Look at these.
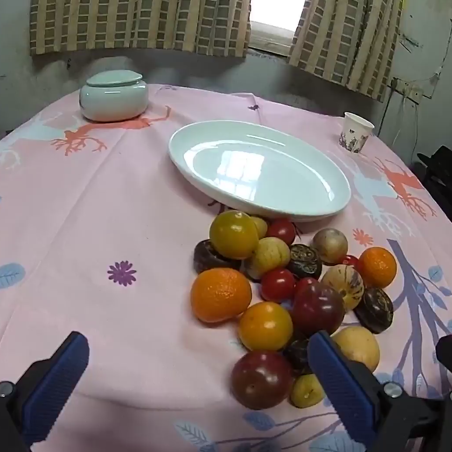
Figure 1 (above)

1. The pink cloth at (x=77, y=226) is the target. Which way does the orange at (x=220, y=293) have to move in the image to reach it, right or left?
Left
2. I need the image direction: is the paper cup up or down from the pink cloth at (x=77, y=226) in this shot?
Up
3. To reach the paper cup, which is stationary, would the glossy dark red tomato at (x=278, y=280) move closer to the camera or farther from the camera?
Farther
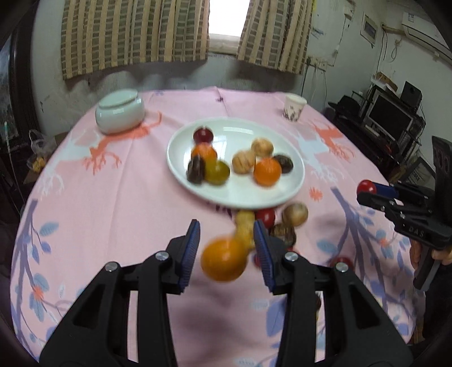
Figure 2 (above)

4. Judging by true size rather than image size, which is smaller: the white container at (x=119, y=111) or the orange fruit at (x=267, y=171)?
The orange fruit
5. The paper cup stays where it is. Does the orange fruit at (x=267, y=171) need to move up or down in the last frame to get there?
Up
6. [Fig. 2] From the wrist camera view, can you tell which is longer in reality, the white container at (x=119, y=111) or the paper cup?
The white container
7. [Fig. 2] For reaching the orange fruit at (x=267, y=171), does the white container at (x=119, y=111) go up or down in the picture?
Down
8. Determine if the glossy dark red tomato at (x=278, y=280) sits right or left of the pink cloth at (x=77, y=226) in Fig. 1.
Right
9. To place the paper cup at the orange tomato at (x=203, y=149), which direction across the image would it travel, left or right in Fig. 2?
Left
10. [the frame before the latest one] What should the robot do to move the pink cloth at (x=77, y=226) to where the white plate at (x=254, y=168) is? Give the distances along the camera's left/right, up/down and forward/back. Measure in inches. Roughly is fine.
Right by 8 in, then up by 4 in, then forward by 4 in
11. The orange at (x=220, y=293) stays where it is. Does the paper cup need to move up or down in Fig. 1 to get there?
Down
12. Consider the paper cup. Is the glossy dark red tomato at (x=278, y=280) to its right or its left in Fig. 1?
Left
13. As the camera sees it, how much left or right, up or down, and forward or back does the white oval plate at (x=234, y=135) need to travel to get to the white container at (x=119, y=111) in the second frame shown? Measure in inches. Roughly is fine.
Left by 10 in, then up by 2 in, then back by 3 in
